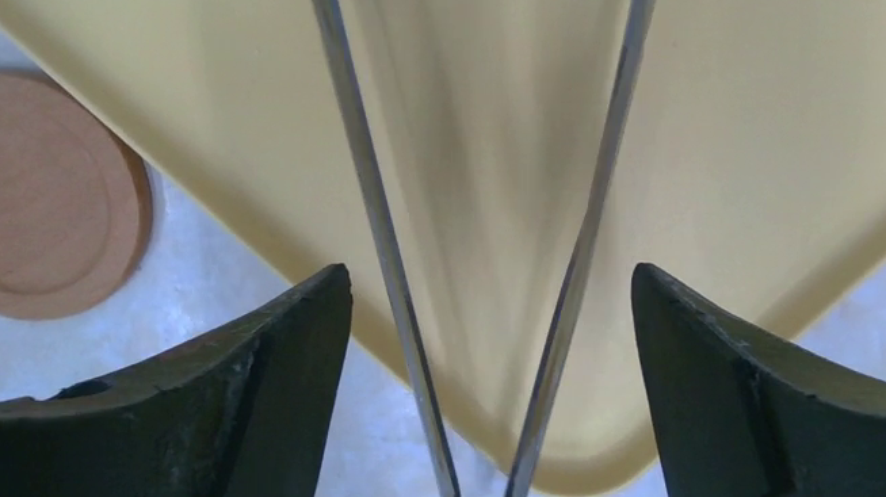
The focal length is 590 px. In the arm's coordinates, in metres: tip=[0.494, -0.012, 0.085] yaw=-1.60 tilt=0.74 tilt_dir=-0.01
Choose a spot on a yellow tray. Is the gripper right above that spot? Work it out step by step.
Yellow tray: pixel (828, 95)
Where the gripper would land: (498, 230)
Offset right in the picture ≈ 0.112 m
Offset up in the picture ≈ 0.048 m
Picture right, in the arm's axes = (cos(yaw), sin(yaw)) = (cos(-1.60), sin(-1.60)) = (-0.029, -1.000)
Picture up, in the arm's axes = (-sin(yaw), cos(yaw)) = (1.000, -0.029)
Move = offset right × picture right + offset up × picture up = 0.112 × (-0.029, -1.000) + 0.048 × (1.000, -0.029) = (0.045, -0.113) m
New position = tip + move = (0.494, -0.012) + (0.045, -0.113) = (0.539, -0.125) m
Distance to move = √(0.045² + (-0.113)²) = 0.122 m
Lined up (within 0.02 m)? 0.122 ≥ 0.02, so no
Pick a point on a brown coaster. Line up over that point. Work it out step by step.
Brown coaster: pixel (41, 194)
Where the gripper would land: (498, 230)
Offset right in the picture ≈ -0.161 m
Offset up in the picture ≈ 0.013 m
Picture right, in the arm's axes = (cos(yaw), sin(yaw)) = (cos(-1.60), sin(-1.60)) = (-0.029, -1.000)
Picture up, in the arm's axes = (-sin(yaw), cos(yaw)) = (1.000, -0.029)
Move = offset right × picture right + offset up × picture up = -0.161 × (-0.029, -1.000) + 0.013 × (1.000, -0.029) = (0.018, 0.161) m
New position = tip + move = (0.494, -0.012) + (0.018, 0.161) = (0.512, 0.149) m
Distance to move = √(0.018² + 0.161²) = 0.162 m
Lined up to begin with (within 0.02 m)? 0.162 ≥ 0.02, so no
